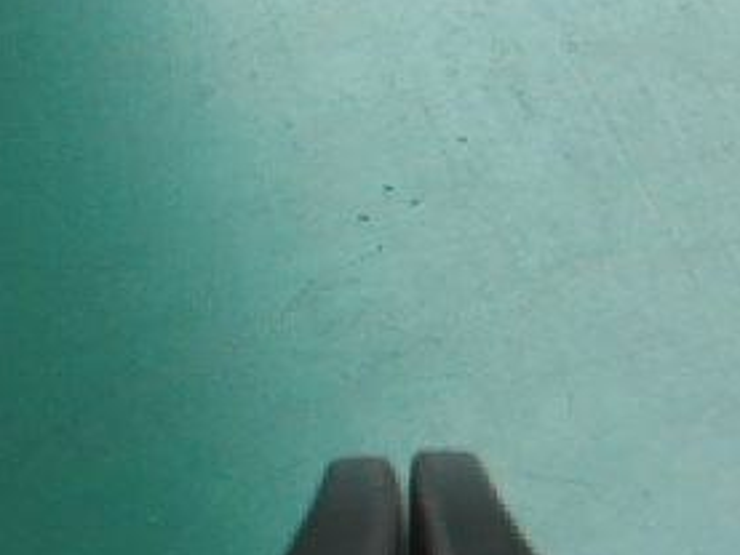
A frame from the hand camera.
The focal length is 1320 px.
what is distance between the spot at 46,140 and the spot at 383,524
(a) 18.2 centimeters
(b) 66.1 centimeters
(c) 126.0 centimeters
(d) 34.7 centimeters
d
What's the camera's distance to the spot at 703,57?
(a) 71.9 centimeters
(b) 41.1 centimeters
b
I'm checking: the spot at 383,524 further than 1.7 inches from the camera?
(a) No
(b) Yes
b
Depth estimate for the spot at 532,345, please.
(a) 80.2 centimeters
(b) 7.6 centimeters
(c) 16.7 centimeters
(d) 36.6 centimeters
d
